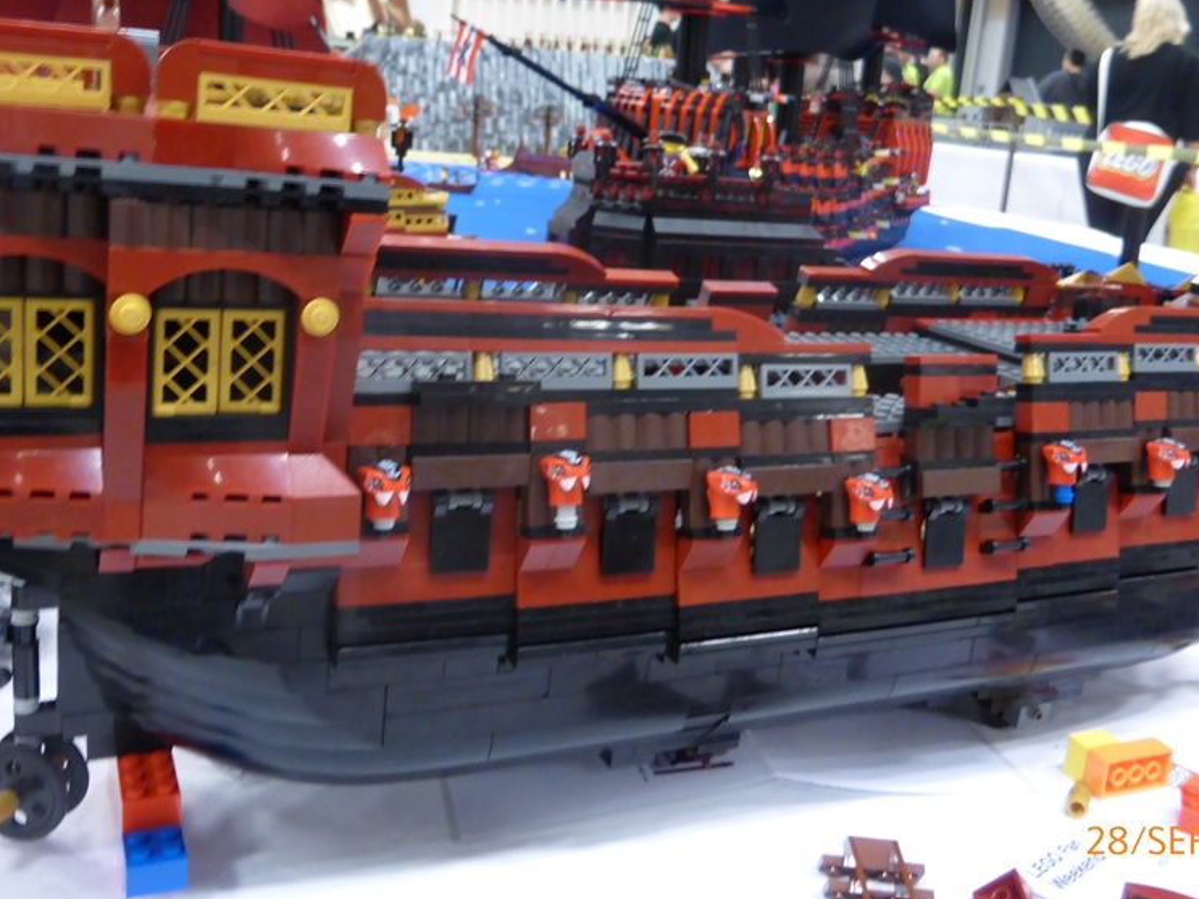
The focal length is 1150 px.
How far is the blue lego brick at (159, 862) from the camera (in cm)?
31.8
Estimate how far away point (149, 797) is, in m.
0.344
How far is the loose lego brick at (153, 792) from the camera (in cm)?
35.0
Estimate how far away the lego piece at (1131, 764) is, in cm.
42.9
